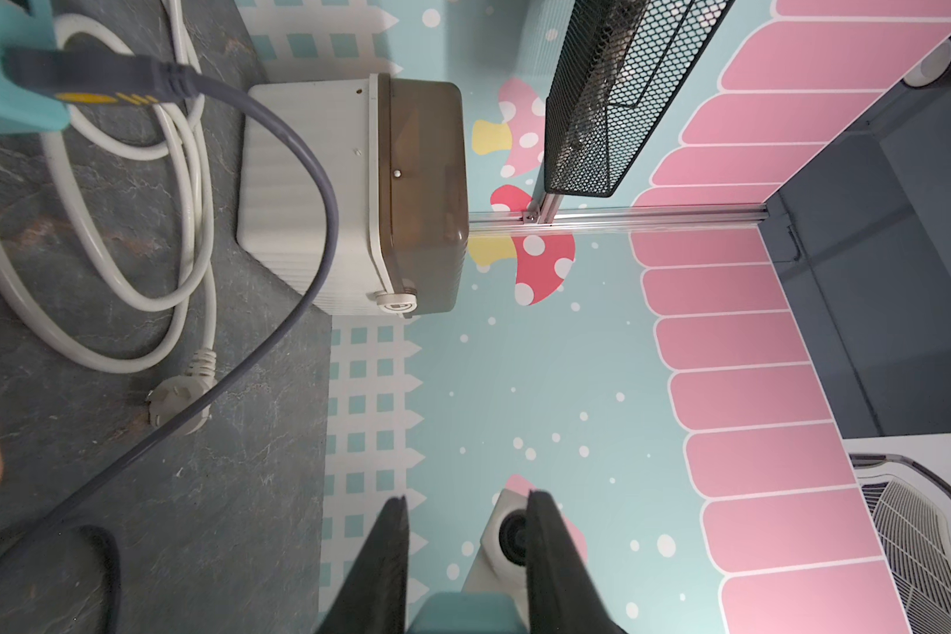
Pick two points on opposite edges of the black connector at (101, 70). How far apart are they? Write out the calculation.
Real size ≈ 1.4 cm
Edge pixels: (100, 103), (102, 50)
Size in pixels = sqrt((102 - 100)^2 + (103 - 50)^2) = 53 px
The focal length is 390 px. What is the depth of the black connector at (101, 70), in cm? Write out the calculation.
Distance = focal length * real size / size in pixels = 390 * 1.4 / 53 = 10.3 cm
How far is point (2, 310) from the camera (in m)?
0.161
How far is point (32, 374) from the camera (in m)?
0.172
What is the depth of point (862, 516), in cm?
66.7
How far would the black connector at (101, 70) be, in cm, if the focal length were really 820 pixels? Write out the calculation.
Distance = focal length * real size / size in pixels = 820 * 1.4 / 53 = 21.7 cm
